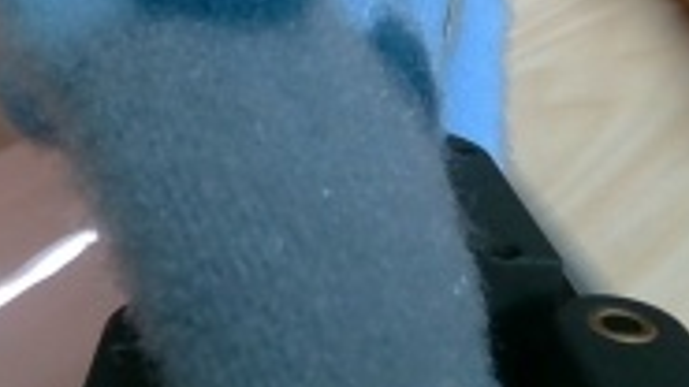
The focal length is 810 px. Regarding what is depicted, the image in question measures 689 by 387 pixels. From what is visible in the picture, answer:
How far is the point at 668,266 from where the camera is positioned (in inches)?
10.13

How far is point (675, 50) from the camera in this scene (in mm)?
291

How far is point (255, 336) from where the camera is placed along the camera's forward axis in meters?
0.064

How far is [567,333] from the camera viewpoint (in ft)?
0.254

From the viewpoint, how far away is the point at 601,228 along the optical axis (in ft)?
0.845

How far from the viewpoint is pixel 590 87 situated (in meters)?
0.277

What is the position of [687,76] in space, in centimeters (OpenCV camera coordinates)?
(11.8, -4.1, 28.8)

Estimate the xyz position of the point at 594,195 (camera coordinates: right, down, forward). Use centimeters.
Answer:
(7.8, 0.0, 26.2)

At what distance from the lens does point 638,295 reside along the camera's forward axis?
0.252 m

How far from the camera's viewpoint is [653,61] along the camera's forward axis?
28.7 centimetres

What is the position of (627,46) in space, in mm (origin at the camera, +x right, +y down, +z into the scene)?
(98, -52, 288)

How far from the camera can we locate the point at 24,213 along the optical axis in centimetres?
22.0
